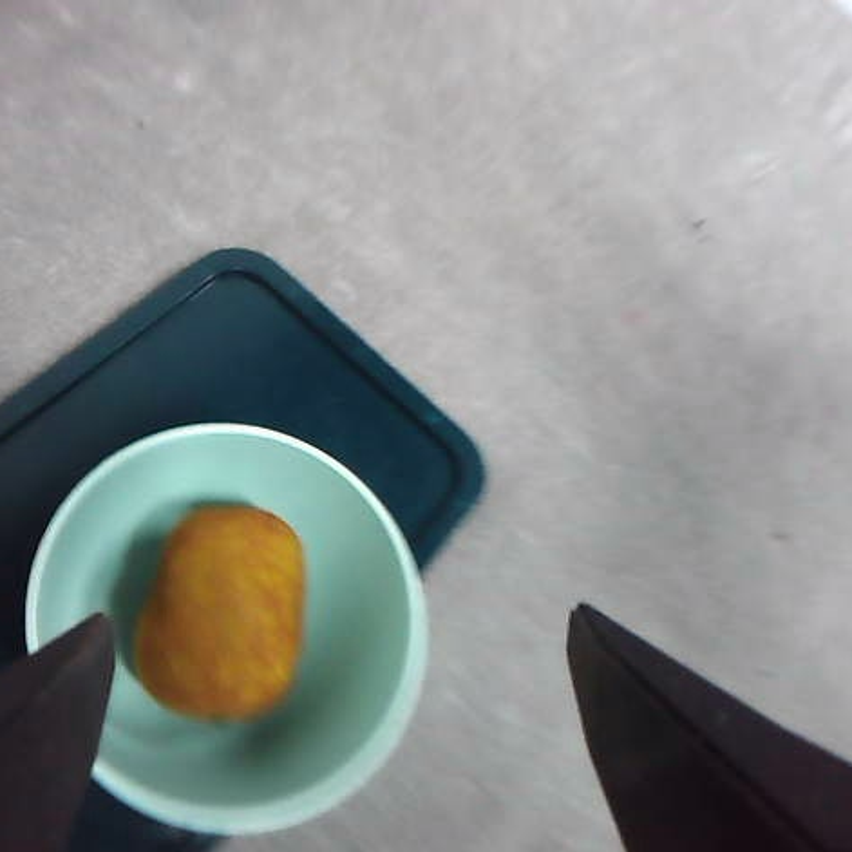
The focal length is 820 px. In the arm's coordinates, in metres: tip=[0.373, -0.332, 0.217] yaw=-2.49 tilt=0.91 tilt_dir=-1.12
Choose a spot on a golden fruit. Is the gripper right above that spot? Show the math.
Golden fruit: at (221, 612)
Where the gripper would land: (210, 794)
Gap right in the picture ≈ -0.007 m
Gap up in the picture ≈ 0.047 m
Picture right, in the arm's axes = (cos(yaw), sin(yaw)) = (cos(-2.49), sin(-2.49)) = (-0.795, -0.606)
Picture up, in the arm's axes = (-sin(yaw), cos(yaw)) = (0.606, -0.795)
Move = gap right · picture right + gap up · picture up = -0.007 · (-0.795, -0.606) + 0.047 · (0.606, -0.795) = (0.034, -0.033) m
Target = tip + move = (0.373, -0.332) + (0.034, -0.033) = (0.407, -0.365) m
Length of the move = √(0.034² + (-0.033)²) = 0.047 m
Lined up (within 0.02 m)? 0.047 ≥ 0.02, so no
